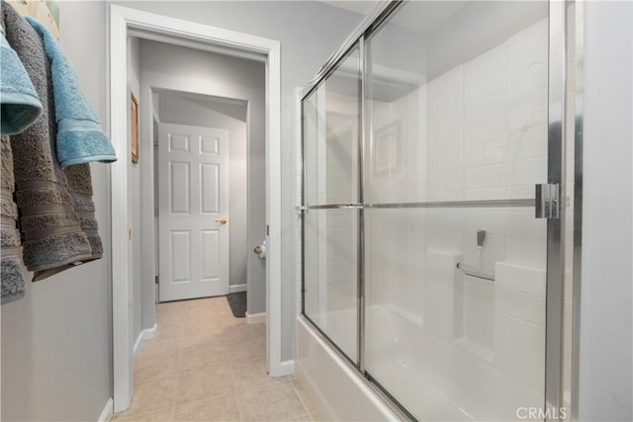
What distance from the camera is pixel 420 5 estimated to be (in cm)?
142

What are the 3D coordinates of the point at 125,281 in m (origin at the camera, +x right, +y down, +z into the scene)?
(-0.96, 0.35, 1.44)

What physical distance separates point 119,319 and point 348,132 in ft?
4.94

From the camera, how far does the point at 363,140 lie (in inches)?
54.0

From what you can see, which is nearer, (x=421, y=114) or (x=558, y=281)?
(x=558, y=281)

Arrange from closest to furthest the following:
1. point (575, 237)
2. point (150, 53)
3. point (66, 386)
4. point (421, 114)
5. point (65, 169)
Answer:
1. point (575, 237)
2. point (65, 169)
3. point (66, 386)
4. point (421, 114)
5. point (150, 53)

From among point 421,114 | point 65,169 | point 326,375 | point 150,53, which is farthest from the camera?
point 150,53

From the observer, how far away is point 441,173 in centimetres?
159

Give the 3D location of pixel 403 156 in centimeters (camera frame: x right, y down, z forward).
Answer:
(52, -33, 173)

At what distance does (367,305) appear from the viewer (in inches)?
57.6

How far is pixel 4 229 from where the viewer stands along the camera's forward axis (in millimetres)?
437

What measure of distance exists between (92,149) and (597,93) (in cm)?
104

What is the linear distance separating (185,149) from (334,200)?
7.16 feet

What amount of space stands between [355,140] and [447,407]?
126 cm

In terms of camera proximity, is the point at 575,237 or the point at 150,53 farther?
the point at 150,53

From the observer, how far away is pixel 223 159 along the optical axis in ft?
10.8

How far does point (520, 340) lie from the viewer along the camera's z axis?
1.13m

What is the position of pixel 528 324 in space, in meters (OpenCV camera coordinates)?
(0.83, 0.44, 1.12)

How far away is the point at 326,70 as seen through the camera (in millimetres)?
1522

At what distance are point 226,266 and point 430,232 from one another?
7.94ft

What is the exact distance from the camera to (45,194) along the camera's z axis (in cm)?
59

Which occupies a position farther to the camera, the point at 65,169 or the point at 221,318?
the point at 221,318

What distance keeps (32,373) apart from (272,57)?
170 centimetres
